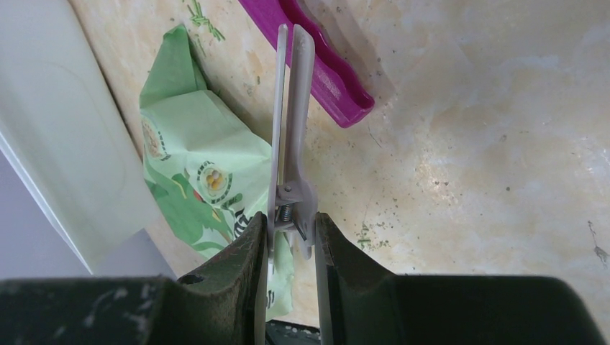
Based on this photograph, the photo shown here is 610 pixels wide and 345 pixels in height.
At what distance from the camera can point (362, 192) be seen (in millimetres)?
231

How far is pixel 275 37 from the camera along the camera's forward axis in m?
0.175

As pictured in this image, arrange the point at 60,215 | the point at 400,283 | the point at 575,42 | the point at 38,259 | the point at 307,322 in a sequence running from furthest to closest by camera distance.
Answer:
the point at 38,259, the point at 60,215, the point at 307,322, the point at 575,42, the point at 400,283

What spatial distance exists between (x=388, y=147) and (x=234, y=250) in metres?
0.133

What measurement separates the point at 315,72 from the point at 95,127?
42.1 centimetres

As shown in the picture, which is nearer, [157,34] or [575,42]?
[575,42]

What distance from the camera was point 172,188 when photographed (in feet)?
1.178

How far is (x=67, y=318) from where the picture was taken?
0.031 metres

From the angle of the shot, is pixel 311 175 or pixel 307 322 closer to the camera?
pixel 311 175

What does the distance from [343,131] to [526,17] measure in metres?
0.116

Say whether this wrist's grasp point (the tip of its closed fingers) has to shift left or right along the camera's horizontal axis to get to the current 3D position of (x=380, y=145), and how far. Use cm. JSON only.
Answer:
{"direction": "right", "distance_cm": 5.3}

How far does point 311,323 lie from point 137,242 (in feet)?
1.932

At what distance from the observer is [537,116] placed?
0.139 meters

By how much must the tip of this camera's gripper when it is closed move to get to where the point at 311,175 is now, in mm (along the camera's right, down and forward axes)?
(9, -20, 111)

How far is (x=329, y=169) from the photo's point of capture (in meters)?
0.243

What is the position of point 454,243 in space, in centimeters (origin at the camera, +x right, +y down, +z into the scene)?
(9.5, 4.4, 19.8)

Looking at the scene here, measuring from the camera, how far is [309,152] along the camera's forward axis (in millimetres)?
248

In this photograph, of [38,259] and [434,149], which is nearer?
[434,149]

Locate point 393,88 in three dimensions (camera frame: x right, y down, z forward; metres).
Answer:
(0.050, -0.049, 0.178)

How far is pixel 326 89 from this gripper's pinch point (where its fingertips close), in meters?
0.076

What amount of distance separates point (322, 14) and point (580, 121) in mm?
141

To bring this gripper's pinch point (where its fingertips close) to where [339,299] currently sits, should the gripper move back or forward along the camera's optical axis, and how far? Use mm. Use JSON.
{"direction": "back", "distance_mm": 79}

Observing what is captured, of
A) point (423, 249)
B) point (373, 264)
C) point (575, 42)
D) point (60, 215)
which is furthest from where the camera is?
point (60, 215)

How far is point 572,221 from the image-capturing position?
0.488 ft

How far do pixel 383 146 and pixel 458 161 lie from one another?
4.6cm

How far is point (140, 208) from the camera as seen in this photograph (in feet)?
1.733

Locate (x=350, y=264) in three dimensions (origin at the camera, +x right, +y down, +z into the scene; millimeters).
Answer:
(12, 25, 85)
